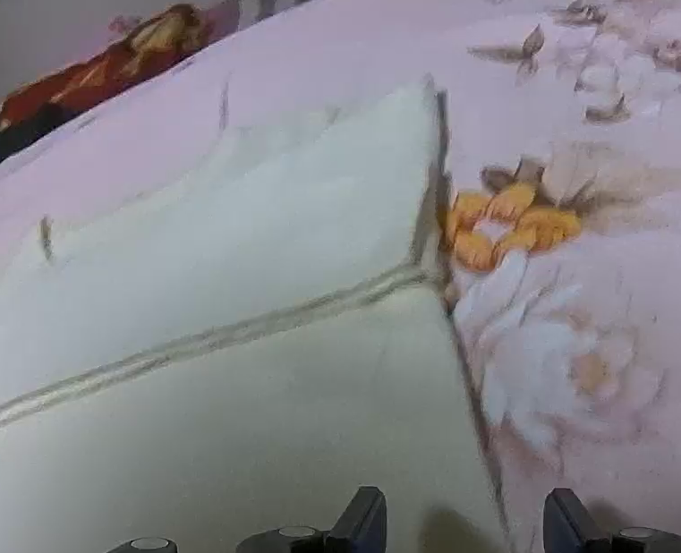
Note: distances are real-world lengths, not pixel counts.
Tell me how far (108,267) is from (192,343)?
0.390 feet

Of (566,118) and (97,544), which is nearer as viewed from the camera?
(97,544)

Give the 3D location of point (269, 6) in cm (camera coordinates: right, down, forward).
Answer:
(-20.7, -70.6, 165.4)

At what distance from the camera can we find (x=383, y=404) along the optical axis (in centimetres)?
23.3

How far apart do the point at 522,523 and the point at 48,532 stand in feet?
0.656

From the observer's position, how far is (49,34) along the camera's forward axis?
1.911m

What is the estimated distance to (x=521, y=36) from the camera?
0.403 metres

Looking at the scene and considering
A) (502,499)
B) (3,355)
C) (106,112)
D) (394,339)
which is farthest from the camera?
(106,112)

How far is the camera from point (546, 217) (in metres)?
0.273

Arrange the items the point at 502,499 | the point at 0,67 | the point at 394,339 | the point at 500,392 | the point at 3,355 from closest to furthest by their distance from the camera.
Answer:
the point at 502,499 → the point at 500,392 → the point at 394,339 → the point at 3,355 → the point at 0,67

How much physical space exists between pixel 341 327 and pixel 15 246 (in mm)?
325

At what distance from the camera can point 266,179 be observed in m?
0.378

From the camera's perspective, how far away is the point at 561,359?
0.714 ft

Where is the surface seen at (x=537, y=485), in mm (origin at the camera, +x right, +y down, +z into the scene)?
(59, 63, 189)

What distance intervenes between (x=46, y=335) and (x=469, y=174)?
252mm

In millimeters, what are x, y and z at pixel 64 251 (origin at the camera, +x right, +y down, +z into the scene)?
(-188, -20, 425)

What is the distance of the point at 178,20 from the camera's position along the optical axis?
145.6 cm

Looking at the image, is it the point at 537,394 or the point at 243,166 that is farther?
the point at 243,166

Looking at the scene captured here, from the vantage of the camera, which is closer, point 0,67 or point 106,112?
point 106,112

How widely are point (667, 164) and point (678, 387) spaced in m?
0.122

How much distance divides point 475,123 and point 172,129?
0.251 m

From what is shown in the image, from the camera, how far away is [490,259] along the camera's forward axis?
0.873 feet

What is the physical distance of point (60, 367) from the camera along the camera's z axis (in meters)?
0.334
